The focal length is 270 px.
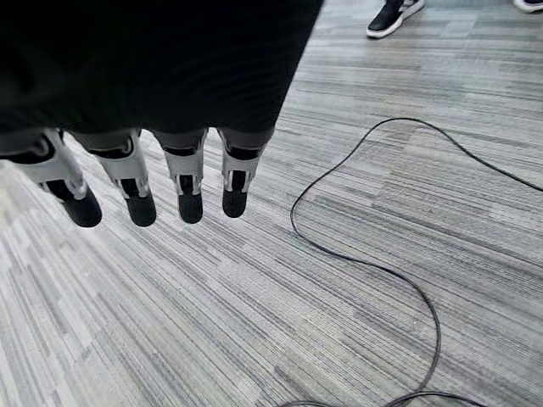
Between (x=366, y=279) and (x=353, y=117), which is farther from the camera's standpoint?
(x=353, y=117)

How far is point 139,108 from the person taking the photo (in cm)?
5.6

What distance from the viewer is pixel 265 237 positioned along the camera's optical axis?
0.730 meters

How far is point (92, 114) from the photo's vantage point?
54mm

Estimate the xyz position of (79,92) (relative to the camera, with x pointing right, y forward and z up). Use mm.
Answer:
(-32, 49, 23)

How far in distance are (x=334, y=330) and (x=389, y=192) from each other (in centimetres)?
35.9

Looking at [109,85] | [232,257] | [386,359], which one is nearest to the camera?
[109,85]

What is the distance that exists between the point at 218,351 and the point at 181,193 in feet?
1.840

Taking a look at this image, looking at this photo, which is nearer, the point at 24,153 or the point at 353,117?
the point at 24,153

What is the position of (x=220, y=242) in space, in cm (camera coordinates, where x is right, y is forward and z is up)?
(-10.7, 77.8, -7.5)

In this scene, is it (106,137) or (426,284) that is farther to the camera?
(426,284)

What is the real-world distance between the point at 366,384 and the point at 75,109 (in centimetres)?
59.6

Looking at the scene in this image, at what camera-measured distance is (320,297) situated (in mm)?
594

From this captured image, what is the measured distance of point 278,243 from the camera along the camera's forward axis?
2.308ft

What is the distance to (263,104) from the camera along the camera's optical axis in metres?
0.064

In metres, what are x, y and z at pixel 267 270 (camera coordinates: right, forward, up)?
(0.027, 0.678, -0.134)

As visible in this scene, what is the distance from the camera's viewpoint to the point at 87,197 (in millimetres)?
121

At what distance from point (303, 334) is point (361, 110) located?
0.692 meters

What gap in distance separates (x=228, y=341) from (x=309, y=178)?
483 mm

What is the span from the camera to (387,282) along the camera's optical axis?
1.840 ft

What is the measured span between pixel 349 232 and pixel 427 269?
17.5 cm

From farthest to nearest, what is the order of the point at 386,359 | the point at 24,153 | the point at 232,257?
the point at 232,257 → the point at 386,359 → the point at 24,153

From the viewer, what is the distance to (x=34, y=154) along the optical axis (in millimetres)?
73
